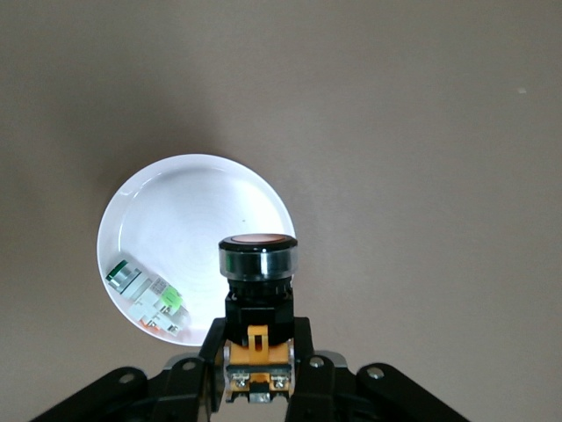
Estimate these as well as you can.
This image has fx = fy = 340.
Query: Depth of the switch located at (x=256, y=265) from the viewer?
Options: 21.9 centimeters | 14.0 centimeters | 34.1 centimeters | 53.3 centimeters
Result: 14.0 centimeters
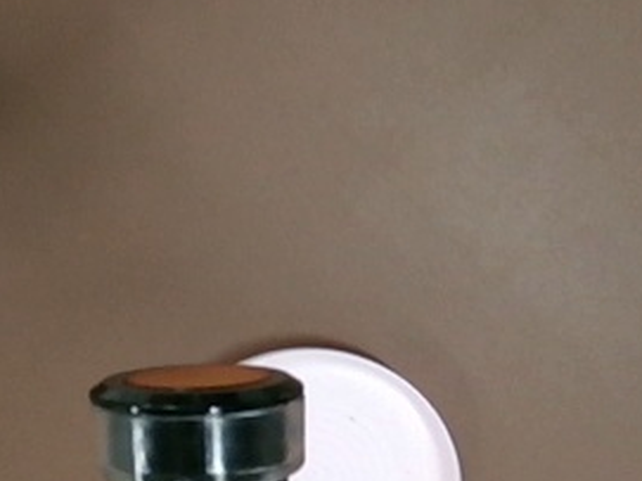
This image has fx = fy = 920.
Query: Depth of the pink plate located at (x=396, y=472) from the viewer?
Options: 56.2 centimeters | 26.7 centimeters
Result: 56.2 centimeters
